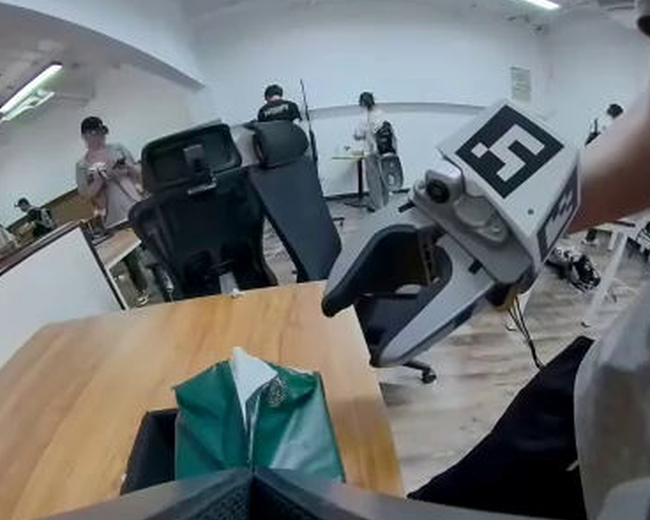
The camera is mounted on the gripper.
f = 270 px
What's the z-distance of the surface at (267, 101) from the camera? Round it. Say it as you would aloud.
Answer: three hundred twenty-two centimetres
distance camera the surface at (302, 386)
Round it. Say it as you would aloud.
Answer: thirteen centimetres
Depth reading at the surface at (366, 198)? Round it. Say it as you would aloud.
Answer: four hundred thirteen centimetres
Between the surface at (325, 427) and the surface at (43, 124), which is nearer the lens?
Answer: the surface at (325, 427)
